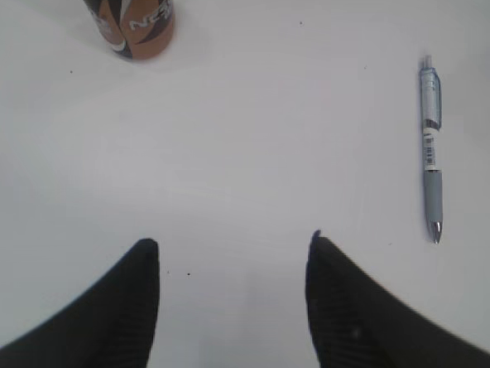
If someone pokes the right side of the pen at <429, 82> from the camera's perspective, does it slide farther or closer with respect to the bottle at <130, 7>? closer
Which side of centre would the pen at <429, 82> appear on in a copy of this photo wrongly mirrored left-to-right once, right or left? left
